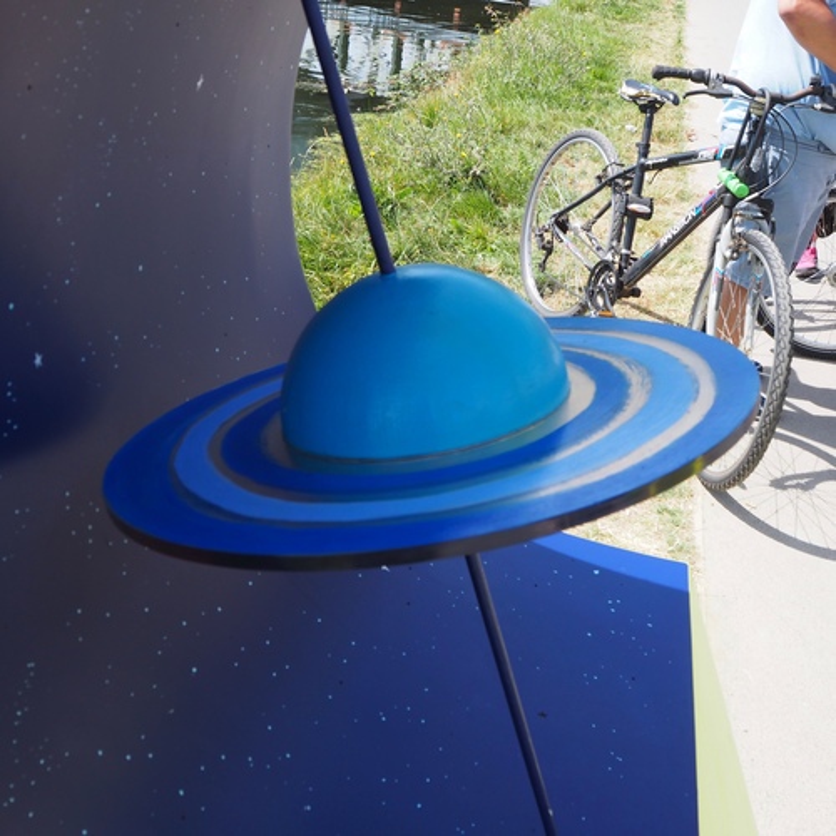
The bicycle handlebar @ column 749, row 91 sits 4.61 meters from the camera.
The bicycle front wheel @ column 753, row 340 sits 4.66 meters from the camera.
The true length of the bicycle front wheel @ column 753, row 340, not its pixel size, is 0.63 meters.
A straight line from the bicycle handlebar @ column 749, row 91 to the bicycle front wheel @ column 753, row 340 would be 0.64 meters long.
